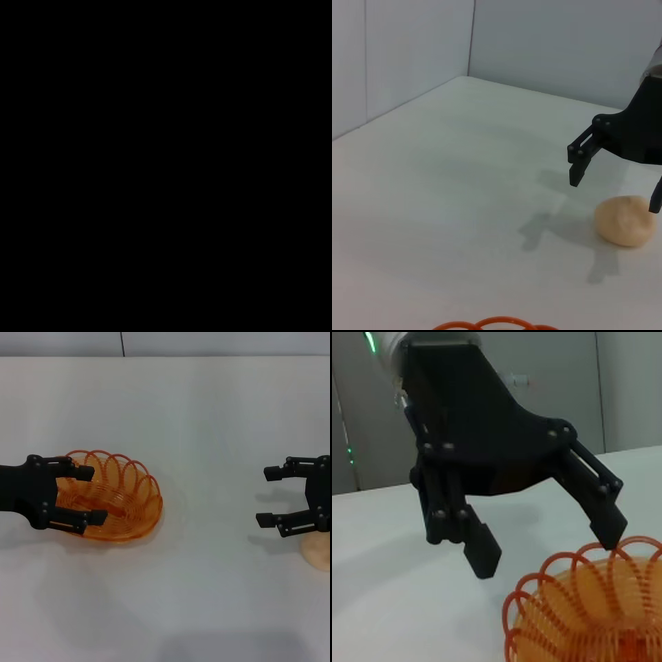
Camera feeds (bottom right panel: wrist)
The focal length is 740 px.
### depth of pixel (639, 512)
approximately 65 cm

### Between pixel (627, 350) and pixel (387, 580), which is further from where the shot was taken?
pixel (627, 350)

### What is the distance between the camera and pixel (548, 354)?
approximately 190 cm

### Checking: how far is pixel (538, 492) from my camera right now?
approximately 71 cm

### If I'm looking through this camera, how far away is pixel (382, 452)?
approximately 195 cm

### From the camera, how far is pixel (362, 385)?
approximately 188 cm

